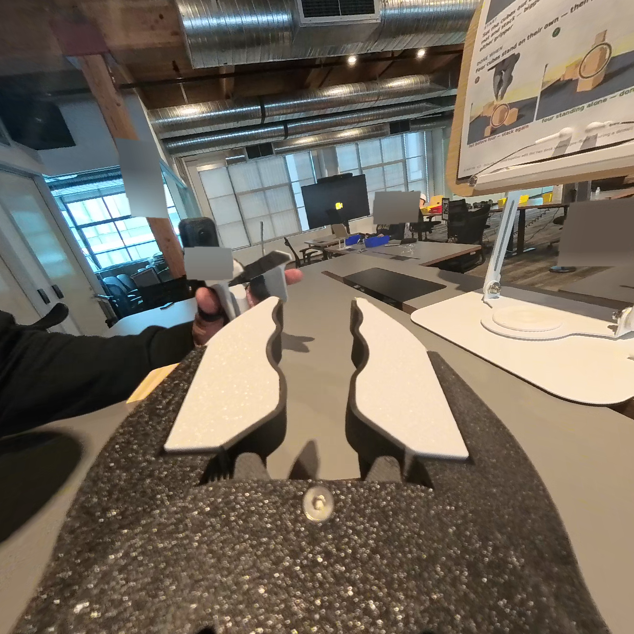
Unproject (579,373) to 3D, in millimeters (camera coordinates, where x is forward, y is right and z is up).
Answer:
(216, 213, -46)

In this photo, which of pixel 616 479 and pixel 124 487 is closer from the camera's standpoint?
pixel 124 487

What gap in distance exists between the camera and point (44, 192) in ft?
10.57

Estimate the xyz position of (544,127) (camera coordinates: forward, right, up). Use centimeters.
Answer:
(27.0, 23.1, 19.2)

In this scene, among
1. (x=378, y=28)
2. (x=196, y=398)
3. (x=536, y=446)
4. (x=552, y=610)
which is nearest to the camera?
(x=552, y=610)

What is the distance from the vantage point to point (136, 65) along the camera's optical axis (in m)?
3.19

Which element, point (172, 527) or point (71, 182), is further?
point (71, 182)

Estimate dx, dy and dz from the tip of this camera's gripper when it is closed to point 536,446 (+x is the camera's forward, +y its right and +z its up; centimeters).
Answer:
(3.0, 14.4, -9.5)

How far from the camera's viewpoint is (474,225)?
2.81 metres

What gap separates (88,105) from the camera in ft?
10.70

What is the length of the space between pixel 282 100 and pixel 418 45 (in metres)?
2.22

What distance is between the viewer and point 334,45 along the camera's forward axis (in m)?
2.34

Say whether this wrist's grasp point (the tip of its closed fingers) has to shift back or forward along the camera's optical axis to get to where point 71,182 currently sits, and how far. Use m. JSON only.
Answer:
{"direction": "forward", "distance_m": 3.656}

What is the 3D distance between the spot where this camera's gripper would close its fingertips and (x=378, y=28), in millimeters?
3306

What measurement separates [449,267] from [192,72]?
4157 millimetres

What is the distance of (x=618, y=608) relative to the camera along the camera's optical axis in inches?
4.19

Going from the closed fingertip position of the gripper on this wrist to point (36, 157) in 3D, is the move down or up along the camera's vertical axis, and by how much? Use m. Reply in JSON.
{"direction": "up", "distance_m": 1.905}

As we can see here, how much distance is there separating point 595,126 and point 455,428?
328mm

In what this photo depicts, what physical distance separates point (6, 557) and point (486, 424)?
1.019 feet

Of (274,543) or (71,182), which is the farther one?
(71,182)

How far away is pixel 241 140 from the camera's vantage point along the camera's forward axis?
480.0 cm

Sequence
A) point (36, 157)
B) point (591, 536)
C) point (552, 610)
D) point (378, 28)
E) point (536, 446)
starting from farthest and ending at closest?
1. point (36, 157)
2. point (378, 28)
3. point (536, 446)
4. point (591, 536)
5. point (552, 610)

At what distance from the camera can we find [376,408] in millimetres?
71

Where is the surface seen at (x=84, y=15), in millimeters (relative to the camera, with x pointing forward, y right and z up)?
(2107, -1842, 2386)

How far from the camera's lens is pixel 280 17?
2015 millimetres

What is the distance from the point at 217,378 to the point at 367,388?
0.144 ft

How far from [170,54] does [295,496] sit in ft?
12.08
